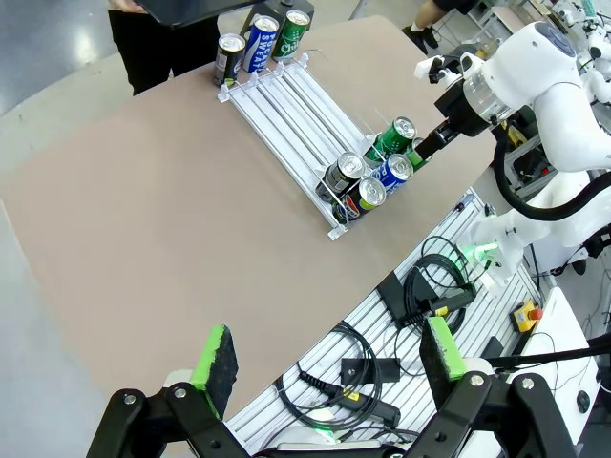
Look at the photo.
Q: What distance is the spot at pixel x=512, y=301 from the camera at, in centimetres?
A: 97.6 centimeters
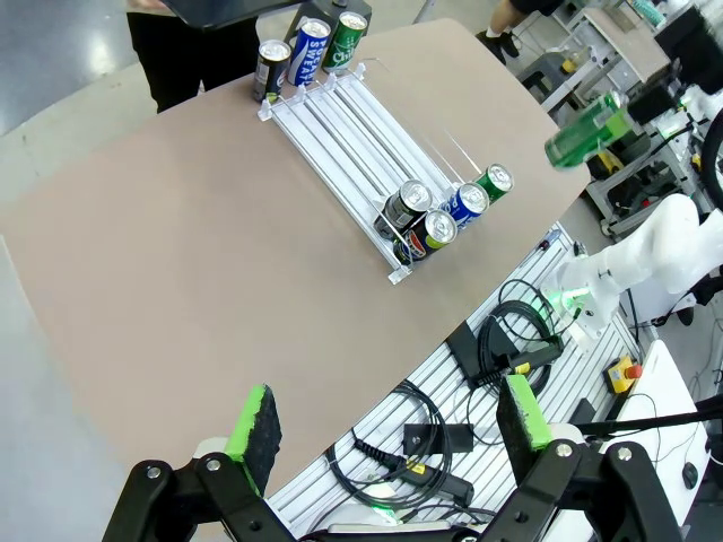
Q: What distance is the lifted green can at x=588, y=134 from the camera at, in centimetres?
A: 40.9 centimeters
